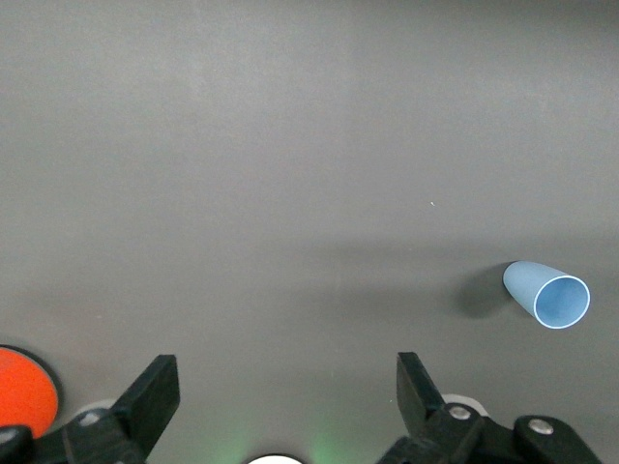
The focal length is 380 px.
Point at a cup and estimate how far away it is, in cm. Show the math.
Location: (555, 297)
Opposite edges: (535, 317), (554, 268)
Span in the image = √((554 − 535)² + (317 − 268)²) = 53 px
Actual span ≈ 8.0 cm
Distance = focal length × actual span ÷ span in the image = 380 × 8.0 ÷ 53 = 57.4 cm
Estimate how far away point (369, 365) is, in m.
0.63
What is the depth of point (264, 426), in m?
0.65
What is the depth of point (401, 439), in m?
0.09
